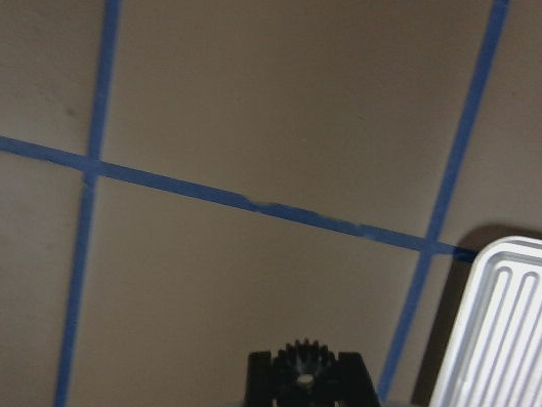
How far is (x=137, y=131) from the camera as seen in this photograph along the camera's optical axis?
0.319 meters

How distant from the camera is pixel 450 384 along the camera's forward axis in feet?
1.177

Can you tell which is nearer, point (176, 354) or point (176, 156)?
point (176, 156)

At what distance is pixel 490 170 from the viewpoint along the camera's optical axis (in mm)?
324

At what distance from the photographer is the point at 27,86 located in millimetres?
313

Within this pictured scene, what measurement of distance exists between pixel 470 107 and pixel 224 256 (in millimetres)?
194

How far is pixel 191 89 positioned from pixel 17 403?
0.914ft

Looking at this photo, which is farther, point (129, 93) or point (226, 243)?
point (226, 243)

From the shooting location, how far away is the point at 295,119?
31.6 cm

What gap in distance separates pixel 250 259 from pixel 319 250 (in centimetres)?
4.9

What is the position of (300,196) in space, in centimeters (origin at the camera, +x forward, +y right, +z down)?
(32.9, 2.0, -0.5)

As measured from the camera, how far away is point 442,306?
1.139 ft

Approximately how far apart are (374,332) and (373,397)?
0.773 feet

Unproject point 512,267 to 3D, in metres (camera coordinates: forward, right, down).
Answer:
(0.337, 0.171, 0.045)

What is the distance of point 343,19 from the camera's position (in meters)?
0.302

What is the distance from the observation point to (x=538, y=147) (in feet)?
1.050

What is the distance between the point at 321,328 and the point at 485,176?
0.157 m

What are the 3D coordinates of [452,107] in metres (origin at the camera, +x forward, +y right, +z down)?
(0.314, 0.119, -0.063)

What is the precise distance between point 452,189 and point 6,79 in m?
0.306

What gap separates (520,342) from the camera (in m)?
0.352

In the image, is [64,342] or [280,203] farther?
[64,342]
